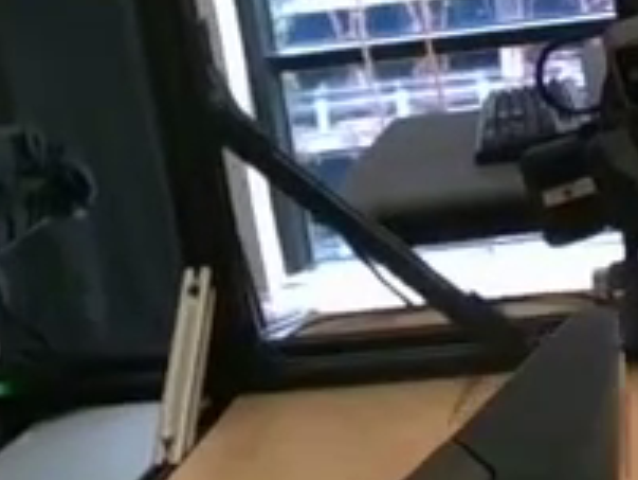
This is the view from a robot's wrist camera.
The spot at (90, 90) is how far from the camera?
345.9 cm.
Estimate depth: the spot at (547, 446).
7.2 cm.
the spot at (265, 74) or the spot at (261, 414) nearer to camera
The spot at (261, 414).
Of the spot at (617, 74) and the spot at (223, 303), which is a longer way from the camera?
The spot at (223, 303).
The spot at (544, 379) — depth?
8.5 cm.
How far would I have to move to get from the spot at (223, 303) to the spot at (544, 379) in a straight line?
79.1 cm.
